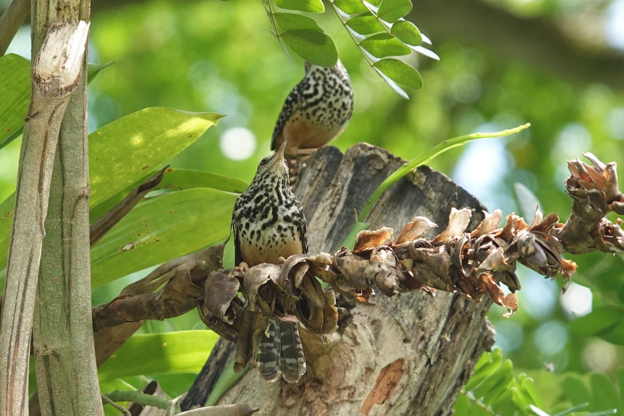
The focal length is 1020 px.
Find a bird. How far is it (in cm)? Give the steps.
Location: (267, 244)
Opposite edges: (265, 158), (286, 380)
Size in pixels = sqrt((286 - 265)^2 + (380 - 158)^2) = 223 px
Real size ≈ 12.0 cm
Depth = focal length * real size / size in pixels = 1020 * 12.0 / 223 = 54.9 cm
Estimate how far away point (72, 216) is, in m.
0.366
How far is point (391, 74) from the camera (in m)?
0.434
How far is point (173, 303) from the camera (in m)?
0.371
